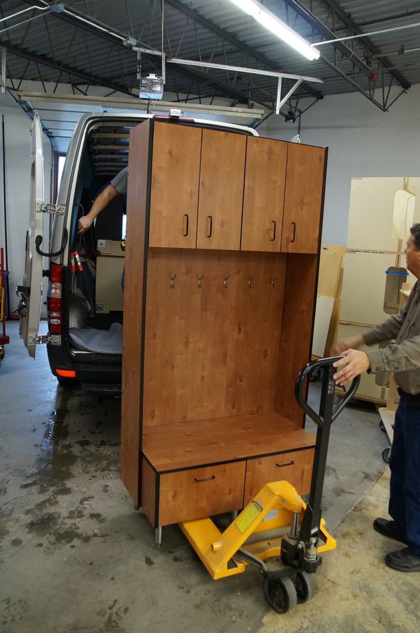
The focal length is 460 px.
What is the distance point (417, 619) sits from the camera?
2076 millimetres

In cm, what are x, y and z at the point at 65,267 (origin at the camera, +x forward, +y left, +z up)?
(339, 106, 36)

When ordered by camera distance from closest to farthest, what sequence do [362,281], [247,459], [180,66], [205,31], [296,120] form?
[247,459], [362,281], [205,31], [180,66], [296,120]

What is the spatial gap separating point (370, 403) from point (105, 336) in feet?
9.71

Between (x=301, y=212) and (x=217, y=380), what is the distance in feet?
3.94

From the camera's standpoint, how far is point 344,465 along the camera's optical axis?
11.6 ft

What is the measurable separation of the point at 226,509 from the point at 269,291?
1.40m

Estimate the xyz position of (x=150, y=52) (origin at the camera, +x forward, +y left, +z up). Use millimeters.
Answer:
(5285, 672, 3006)

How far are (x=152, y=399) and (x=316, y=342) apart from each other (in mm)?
3191

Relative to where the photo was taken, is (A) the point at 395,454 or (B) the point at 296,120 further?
(B) the point at 296,120

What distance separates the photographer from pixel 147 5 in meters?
5.55

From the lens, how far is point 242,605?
2090mm

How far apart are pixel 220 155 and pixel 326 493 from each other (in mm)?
2261

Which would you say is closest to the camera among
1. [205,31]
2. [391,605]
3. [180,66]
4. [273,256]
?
[391,605]

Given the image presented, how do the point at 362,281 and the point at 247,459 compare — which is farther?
the point at 362,281

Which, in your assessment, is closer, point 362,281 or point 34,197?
point 34,197

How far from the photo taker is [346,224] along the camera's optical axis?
8.70m

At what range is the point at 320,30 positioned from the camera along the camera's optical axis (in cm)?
557

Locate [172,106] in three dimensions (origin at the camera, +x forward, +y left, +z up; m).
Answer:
(3.82, 0.31, 1.73)

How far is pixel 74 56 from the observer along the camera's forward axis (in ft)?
23.8

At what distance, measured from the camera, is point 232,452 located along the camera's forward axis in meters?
2.62

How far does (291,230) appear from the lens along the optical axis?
9.10 feet

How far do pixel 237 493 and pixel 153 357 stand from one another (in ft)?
3.04
